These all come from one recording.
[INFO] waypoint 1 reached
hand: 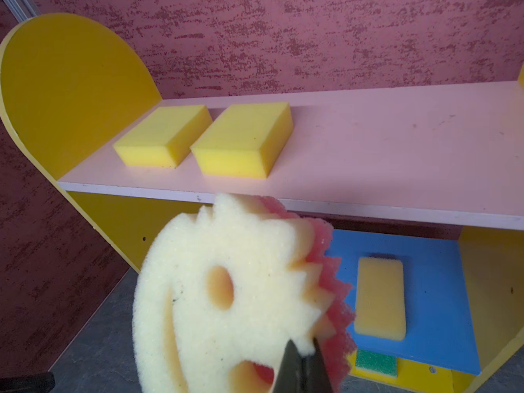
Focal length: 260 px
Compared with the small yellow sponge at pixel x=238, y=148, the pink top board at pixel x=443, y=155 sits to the right in the photo.
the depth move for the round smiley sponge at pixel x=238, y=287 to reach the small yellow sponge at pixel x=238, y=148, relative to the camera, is farther
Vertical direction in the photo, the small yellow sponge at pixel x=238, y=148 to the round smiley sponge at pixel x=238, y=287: down.
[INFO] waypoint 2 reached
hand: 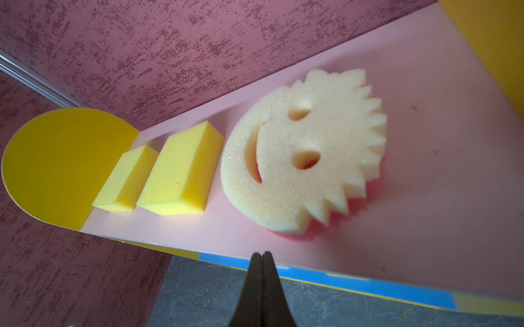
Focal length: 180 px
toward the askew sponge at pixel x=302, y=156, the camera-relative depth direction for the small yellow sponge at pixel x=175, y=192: closer
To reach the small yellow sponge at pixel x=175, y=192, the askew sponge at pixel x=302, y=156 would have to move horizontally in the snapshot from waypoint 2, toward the left.
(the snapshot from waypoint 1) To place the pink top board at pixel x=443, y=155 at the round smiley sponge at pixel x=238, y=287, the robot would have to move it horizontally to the left in the image.
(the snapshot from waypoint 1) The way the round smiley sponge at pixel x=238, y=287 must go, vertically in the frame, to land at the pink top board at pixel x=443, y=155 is up.
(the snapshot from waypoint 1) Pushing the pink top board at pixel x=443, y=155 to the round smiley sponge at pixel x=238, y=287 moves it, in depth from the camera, closer
